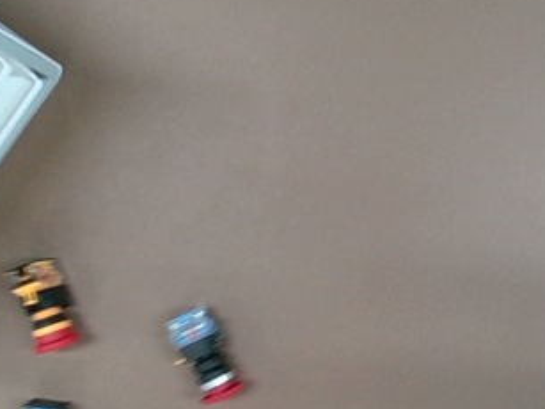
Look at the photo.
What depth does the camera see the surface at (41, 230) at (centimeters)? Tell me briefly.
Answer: The camera sees the surface at (41, 230) at a depth of 58.8 centimeters.
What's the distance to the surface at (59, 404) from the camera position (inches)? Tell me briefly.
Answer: Seen from the camera, the surface at (59, 404) lies at a depth of 22.9 inches.
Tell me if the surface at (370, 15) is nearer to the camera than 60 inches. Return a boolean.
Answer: true
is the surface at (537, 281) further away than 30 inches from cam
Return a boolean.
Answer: false
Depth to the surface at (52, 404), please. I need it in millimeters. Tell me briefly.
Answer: The surface at (52, 404) appears at a camera distance of 576 millimeters.
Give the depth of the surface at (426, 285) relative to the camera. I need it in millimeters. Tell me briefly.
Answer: The estimated depth of the surface at (426, 285) from the camera is 583 millimeters.
